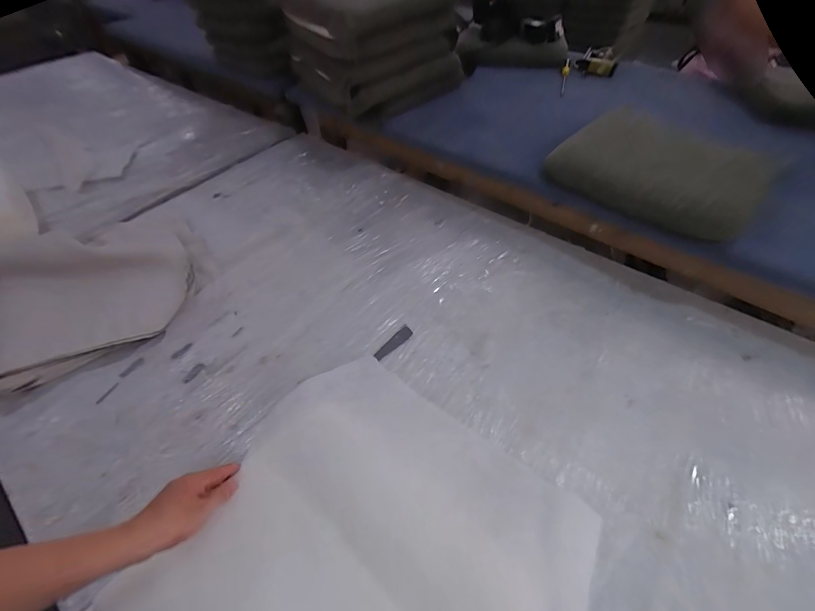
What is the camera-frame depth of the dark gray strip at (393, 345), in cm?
78.5
